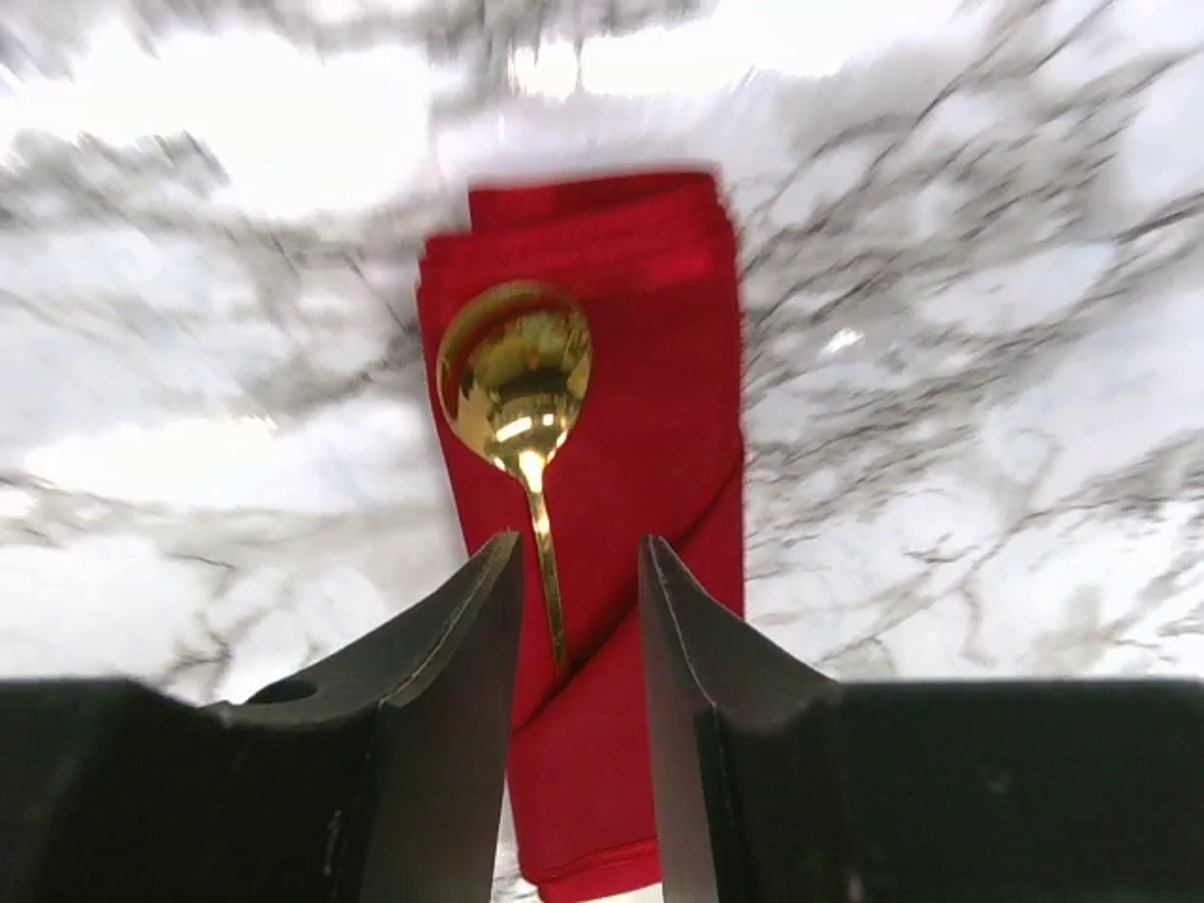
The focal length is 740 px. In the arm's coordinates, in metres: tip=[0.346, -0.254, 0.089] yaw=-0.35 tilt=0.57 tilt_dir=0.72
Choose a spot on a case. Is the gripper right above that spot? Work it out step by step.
Case: at (648, 452)
Spot straight below the gripper: (528, 467)
Offset right in the picture ~ 0.035 m
Offset up in the picture ~ -0.001 m
Picture right, in the arm's axes = (cos(yaw), sin(yaw)) = (cos(-0.35), sin(-0.35)) = (0.939, -0.343)
Picture up, in the arm's axes = (-sin(yaw), cos(yaw)) = (0.343, 0.939)
Move = offset right * picture right + offset up * picture up = 0.035 * (0.939, -0.343) + (-0.001) * (0.343, 0.939) = (0.033, -0.013) m
New position = tip + move = (0.346, -0.254) + (0.033, -0.013) = (0.379, -0.267) m
Distance to move = sqrt(0.033**2 + (-0.013)**2) = 0.035 m
Lined up (within 0.02 m)? 0.035 >= 0.02, so no
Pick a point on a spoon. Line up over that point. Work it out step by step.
Spoon: at (514, 367)
Spot straight below the gripper: (528, 467)
Offset right in the picture ~ -0.003 m
Offset up in the picture ~ 0.029 m
Picture right, in the arm's axes = (cos(yaw), sin(yaw)) = (cos(-0.35), sin(-0.35)) = (0.939, -0.343)
Picture up, in the arm's axes = (-sin(yaw), cos(yaw)) = (0.343, 0.939)
Move = offset right * picture right + offset up * picture up = -0.003 * (0.939, -0.343) + 0.029 * (0.343, 0.939) = (0.007, 0.028) m
New position = tip + move = (0.346, -0.254) + (0.007, 0.028) = (0.353, -0.226) m
Distance to move = sqrt(0.007**2 + 0.028**2) = 0.029 m
Lined up before moving (within 0.02 m)? 0.029 >= 0.02, so no
